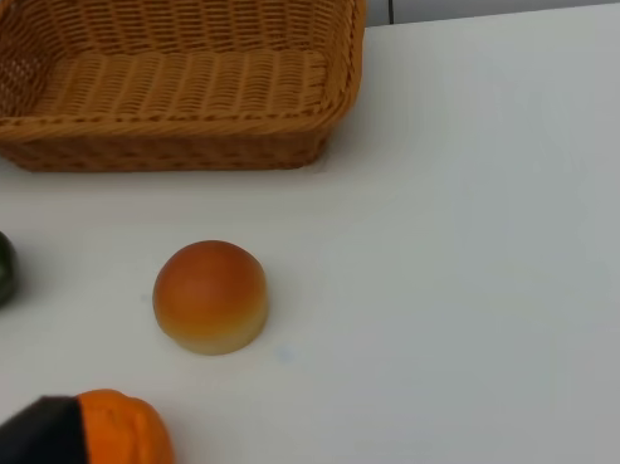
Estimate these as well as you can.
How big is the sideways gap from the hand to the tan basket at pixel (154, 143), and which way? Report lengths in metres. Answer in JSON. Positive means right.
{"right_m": -0.130}
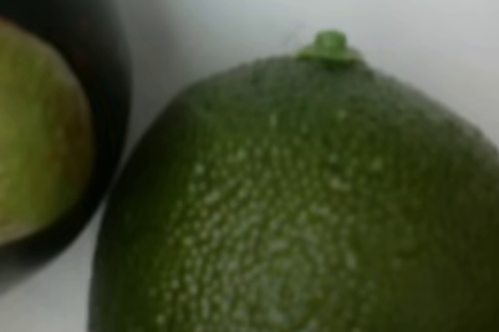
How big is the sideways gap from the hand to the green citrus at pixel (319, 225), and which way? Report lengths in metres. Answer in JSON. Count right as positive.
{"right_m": 0.011}
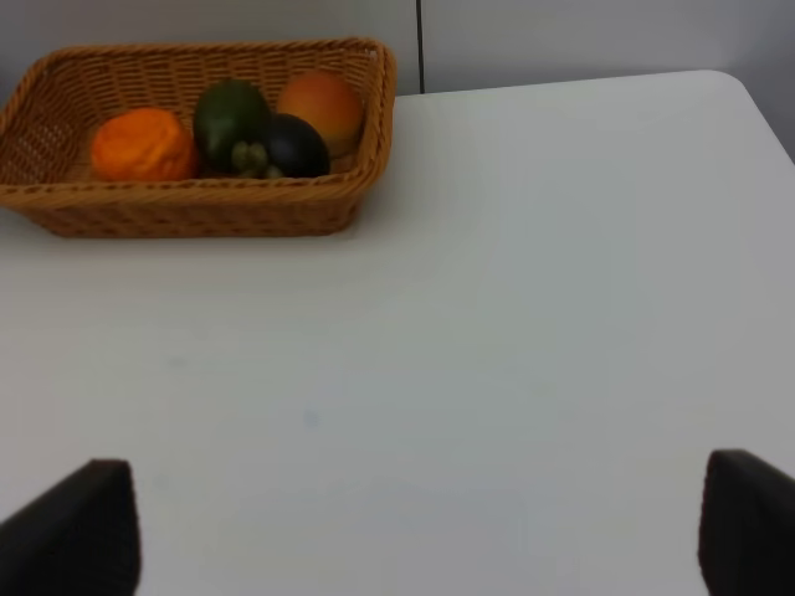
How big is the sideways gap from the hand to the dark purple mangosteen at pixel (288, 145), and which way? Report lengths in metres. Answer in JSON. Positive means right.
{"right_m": -0.066}
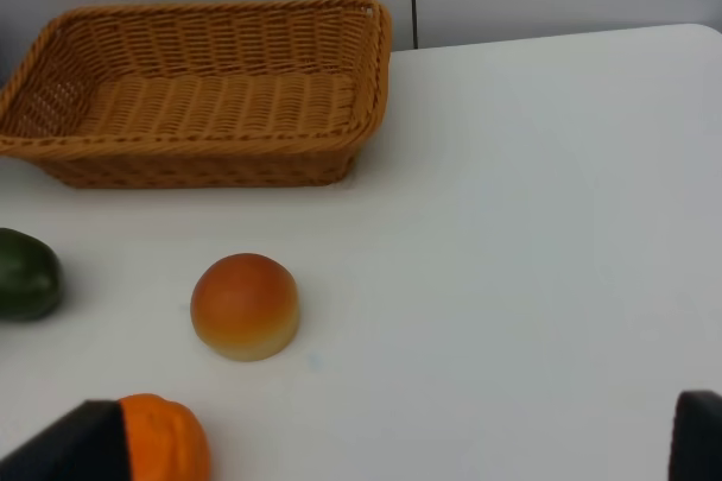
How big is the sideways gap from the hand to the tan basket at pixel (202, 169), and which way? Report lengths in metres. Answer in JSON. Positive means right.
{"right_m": -0.124}
